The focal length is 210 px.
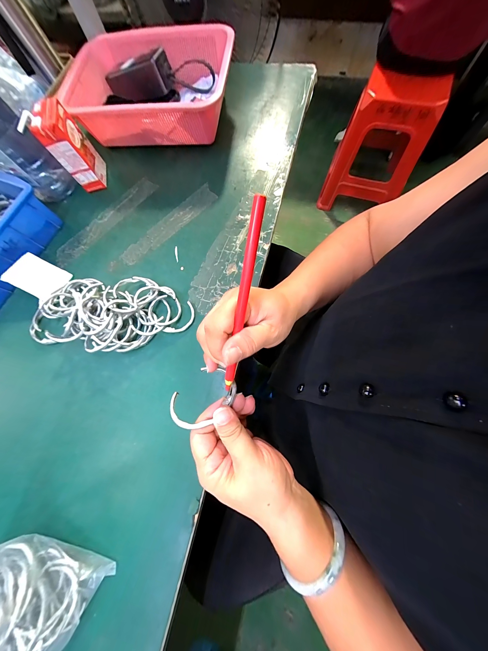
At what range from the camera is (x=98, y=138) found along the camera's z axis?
16.29 inches

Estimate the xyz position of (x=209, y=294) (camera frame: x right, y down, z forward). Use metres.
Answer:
(-0.054, -0.048, 0.332)

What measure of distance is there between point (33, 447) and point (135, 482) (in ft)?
0.522

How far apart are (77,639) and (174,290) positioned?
1.365ft

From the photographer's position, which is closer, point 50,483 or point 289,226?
point 50,483

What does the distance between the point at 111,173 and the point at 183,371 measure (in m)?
0.425

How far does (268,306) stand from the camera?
0.617ft

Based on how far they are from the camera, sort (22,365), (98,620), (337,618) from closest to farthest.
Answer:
(337,618) < (98,620) < (22,365)

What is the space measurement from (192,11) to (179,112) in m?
0.312

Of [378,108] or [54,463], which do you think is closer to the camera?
[54,463]

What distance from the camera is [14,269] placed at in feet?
1.106

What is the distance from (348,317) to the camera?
209mm

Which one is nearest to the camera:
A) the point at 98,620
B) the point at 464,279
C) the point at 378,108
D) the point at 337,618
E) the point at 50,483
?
the point at 464,279

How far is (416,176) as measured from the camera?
49.65 inches

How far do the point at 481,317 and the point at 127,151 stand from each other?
0.602 metres

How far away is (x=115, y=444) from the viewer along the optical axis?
28.4 cm

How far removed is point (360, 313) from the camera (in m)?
0.195

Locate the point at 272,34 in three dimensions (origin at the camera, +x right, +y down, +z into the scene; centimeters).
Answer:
(6.4, -64.9, 47.6)

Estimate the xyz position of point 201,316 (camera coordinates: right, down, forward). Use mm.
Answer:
(-64, -13, 323)

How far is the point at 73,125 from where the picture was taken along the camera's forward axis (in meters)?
0.355

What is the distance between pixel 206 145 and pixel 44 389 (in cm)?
50.7

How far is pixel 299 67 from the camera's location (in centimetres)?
45.7
